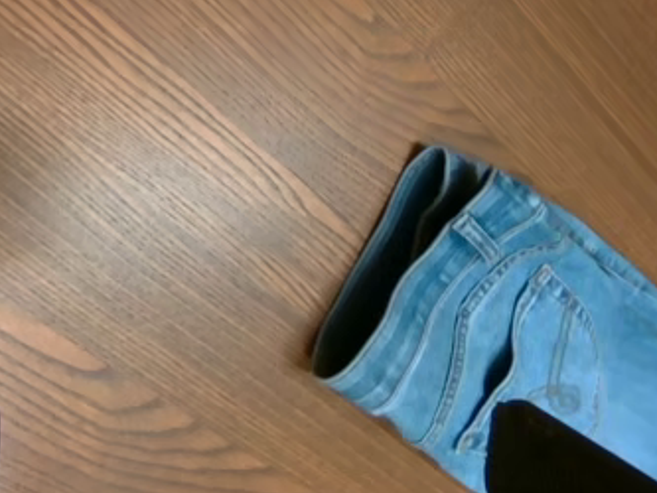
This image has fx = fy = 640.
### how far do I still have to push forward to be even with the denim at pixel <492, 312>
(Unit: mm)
That'd be 318 mm.

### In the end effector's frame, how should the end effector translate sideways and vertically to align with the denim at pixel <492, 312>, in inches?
Shift 7.2 in to the right and 8.5 in down.

